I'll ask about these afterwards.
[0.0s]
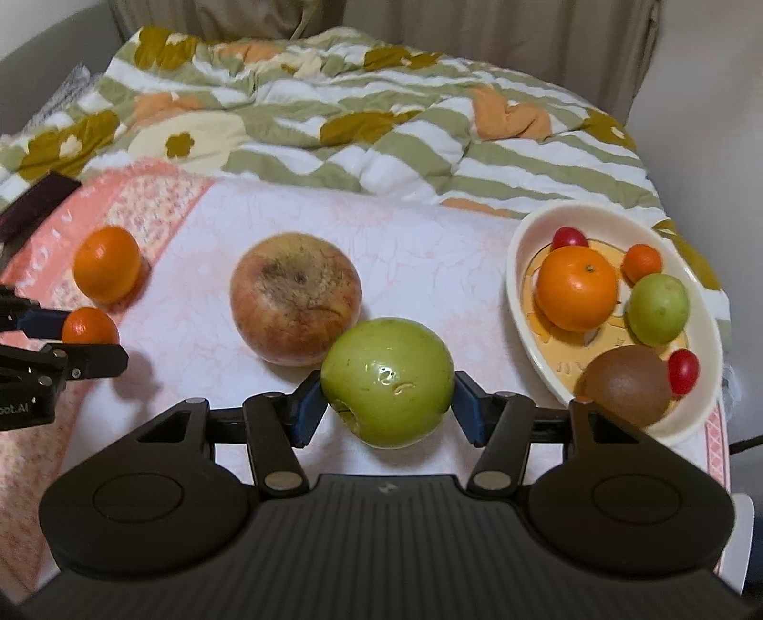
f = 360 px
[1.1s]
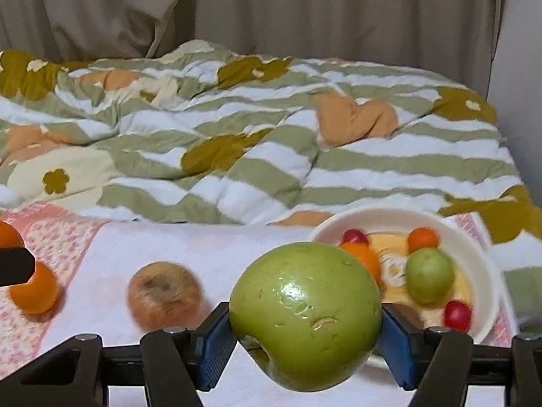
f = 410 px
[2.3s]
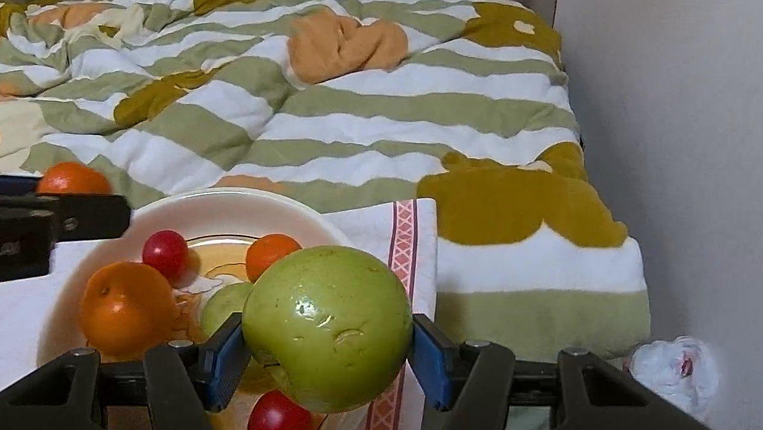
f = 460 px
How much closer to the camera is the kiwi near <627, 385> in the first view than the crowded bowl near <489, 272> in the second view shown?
8.6 inches
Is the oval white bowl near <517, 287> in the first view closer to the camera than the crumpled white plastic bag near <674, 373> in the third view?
yes
